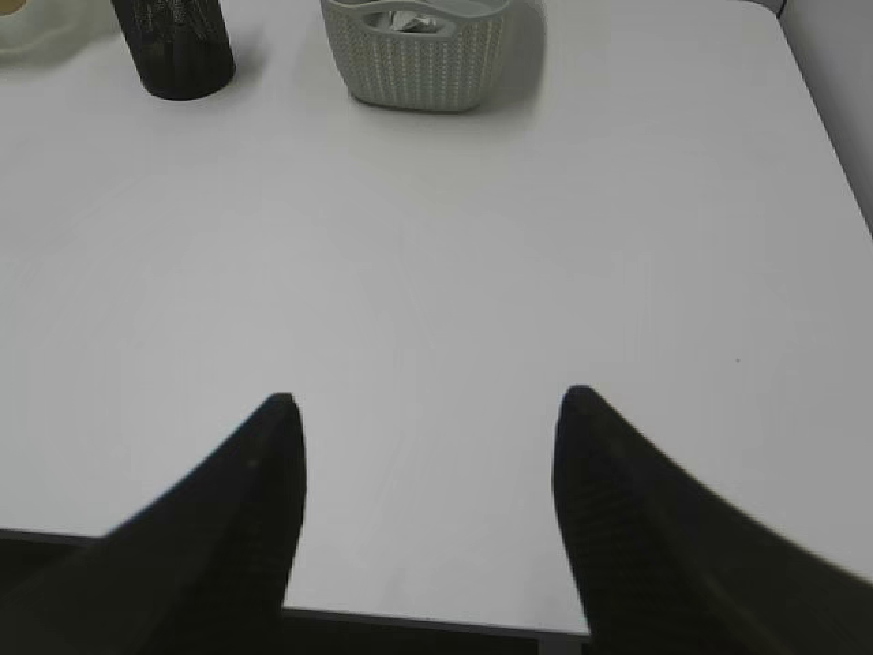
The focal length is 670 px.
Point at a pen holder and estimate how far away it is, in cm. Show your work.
Position in the image: (178, 37)
Edges: (133, 54), (225, 30)
Apparent size = sqrt((225 - 133)^2 + (54 - 30)^2) = 95 px
True size: about 7.3 cm
Distance = focal length * true size / apparent size = 670 * 7.3 / 95 = 51.5 cm
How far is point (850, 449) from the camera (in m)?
0.35
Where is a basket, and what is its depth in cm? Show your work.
Position in the image: (446, 68)
Edges: (334, 55), (504, 55)
Apparent size = 504 - 334 = 170 px
True size: about 12.8 cm
Distance = focal length * true size / apparent size = 670 * 12.8 / 170 = 50.4 cm
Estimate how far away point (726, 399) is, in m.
0.37
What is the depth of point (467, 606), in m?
0.30
